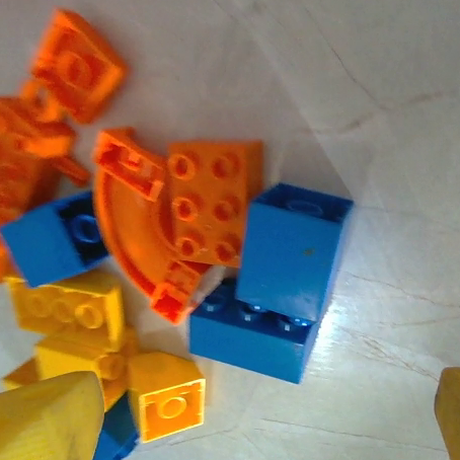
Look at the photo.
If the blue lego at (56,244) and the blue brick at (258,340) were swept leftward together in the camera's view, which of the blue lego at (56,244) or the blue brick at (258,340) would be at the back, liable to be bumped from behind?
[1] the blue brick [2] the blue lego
[1]
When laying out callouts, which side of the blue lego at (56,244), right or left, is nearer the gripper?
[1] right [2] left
[1]
